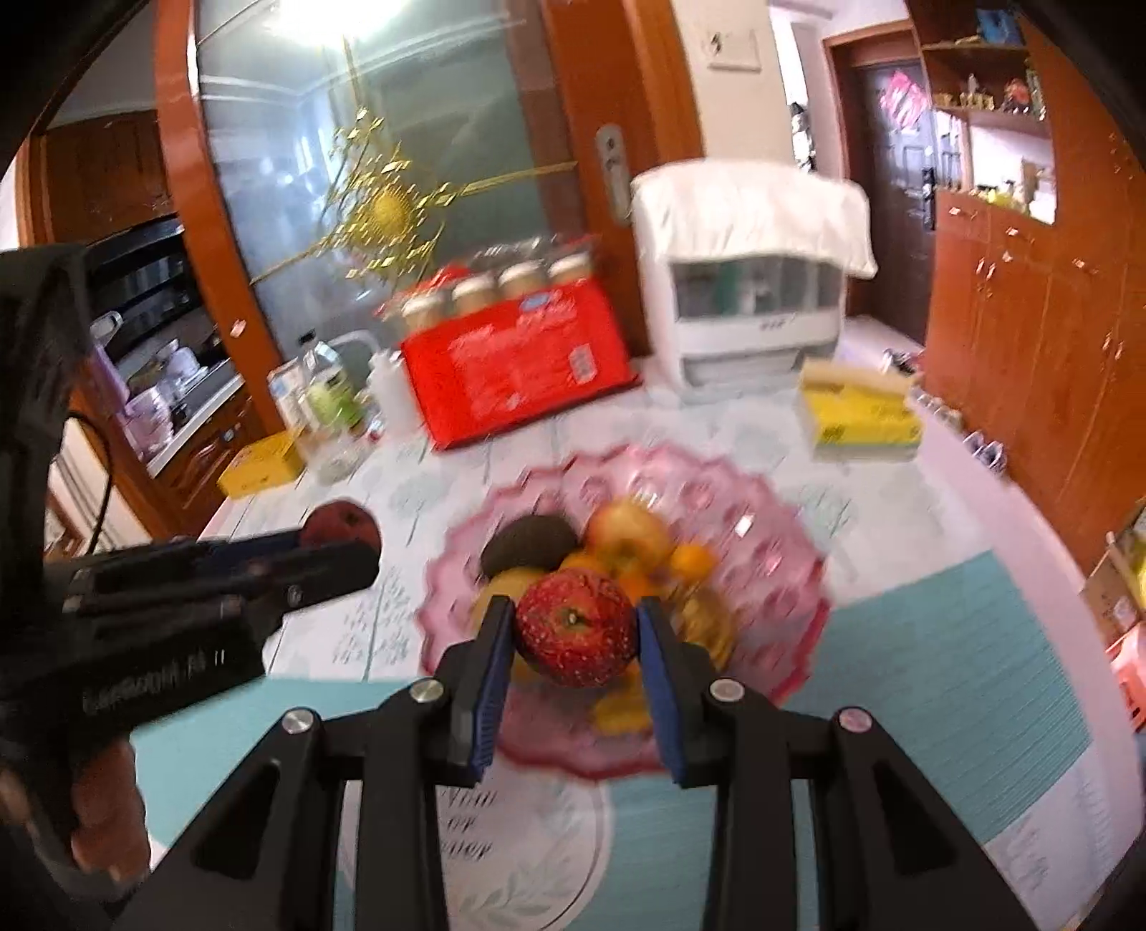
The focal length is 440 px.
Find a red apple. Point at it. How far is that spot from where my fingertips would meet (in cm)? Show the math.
Where the fingertips would meet: pixel (578, 613), depth ≈ 12.9 cm
Red apple: pixel (574, 628), depth ≈ 10.2 cm
Forward = object depth − fingertip depth = 10.2 − 12.9 = -2.7 cm
Right of the fingertips ≈ -0.1 cm
Down from the fingertips ≈ -0.4 cm
Distance = √(forward² + right² + down²) = √((-2.7)² + (-0.1)² + (-0.4)²) = 2.7 cm
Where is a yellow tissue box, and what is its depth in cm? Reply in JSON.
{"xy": [268, 463], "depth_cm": 58.4}
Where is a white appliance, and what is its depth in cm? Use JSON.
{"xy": [745, 250], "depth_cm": 38.3}
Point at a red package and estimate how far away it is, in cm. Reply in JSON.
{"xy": [511, 363], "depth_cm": 52.3}
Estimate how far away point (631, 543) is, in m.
0.306
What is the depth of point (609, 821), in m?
0.211
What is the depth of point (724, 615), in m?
0.264
